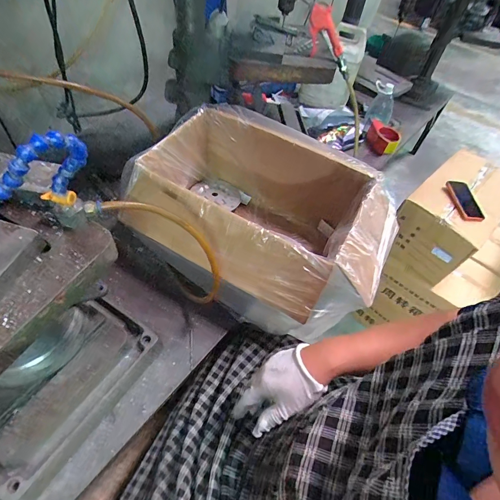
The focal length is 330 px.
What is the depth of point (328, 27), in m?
0.78
